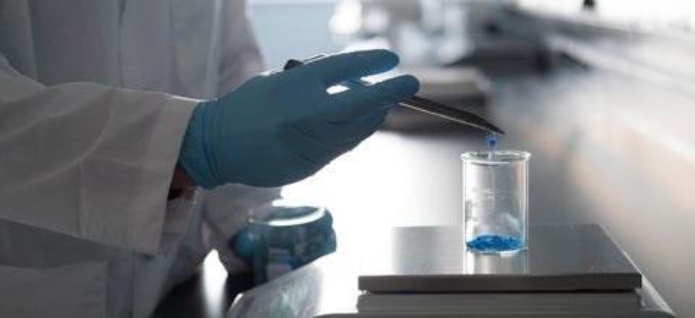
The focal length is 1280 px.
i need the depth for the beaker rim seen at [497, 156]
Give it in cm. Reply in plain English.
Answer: Measured from the camera, the beaker rim seen at [497, 156] is 93.7 cm away.
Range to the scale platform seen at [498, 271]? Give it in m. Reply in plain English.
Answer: The camera sees the scale platform seen at [498, 271] at a depth of 0.853 m.
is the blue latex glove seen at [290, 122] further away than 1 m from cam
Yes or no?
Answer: no
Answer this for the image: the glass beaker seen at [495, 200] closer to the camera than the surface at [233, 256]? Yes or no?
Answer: yes
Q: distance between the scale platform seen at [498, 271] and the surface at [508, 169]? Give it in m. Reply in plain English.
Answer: The actual distance between the scale platform seen at [498, 271] and the surface at [508, 169] is close to 0.123 m.
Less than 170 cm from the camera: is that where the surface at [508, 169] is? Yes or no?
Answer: yes
